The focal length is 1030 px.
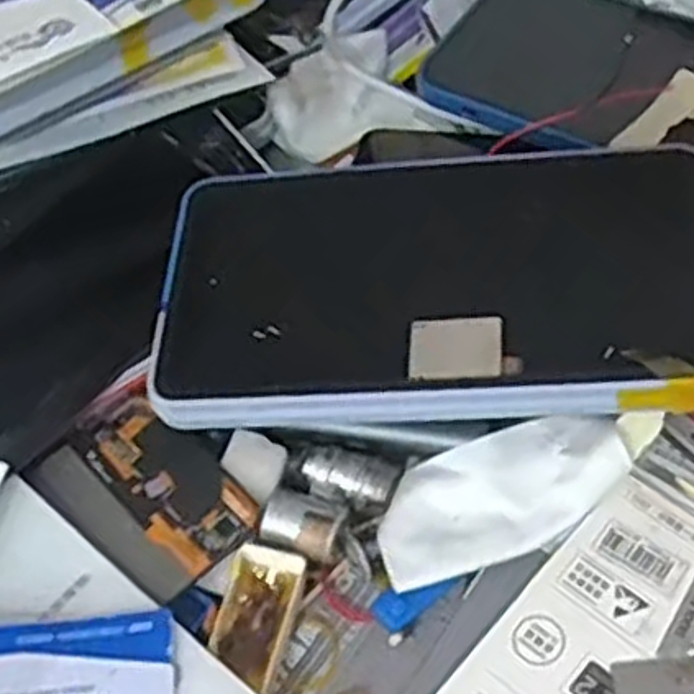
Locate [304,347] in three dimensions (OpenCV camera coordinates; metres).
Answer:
(-0.015, 0.000, 0.359)

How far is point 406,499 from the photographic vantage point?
1.107 feet

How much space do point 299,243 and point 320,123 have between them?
3.69 inches

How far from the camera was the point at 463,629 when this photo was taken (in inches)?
12.87

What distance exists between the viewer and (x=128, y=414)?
0.364m

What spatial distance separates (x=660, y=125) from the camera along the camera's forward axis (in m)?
0.377

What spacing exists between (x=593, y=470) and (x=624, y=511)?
0.057 ft

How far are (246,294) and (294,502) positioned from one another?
7.7cm

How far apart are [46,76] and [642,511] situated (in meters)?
0.247

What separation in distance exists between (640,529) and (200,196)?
19.5 centimetres

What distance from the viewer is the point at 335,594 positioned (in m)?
0.338

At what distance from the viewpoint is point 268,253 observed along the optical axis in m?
0.377

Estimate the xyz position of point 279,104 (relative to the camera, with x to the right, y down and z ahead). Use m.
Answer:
(-0.028, -0.102, 0.437)

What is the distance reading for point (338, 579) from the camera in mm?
342

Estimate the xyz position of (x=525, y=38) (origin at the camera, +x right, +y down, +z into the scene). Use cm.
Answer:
(8.7, -15.0, 49.9)

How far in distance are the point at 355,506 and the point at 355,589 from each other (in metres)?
0.028

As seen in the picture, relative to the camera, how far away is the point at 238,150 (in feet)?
1.374

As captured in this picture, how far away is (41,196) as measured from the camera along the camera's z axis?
1.337ft
